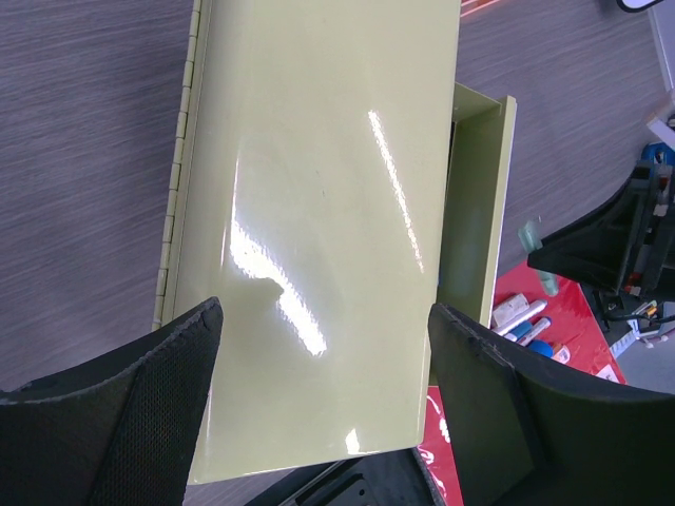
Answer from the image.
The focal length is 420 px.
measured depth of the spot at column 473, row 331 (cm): 11.2
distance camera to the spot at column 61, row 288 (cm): 31.9
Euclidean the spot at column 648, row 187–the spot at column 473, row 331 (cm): 29.5
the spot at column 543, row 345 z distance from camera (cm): 48.0
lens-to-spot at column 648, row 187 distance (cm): 31.4
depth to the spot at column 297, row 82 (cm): 19.3
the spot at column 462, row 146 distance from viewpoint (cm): 36.3
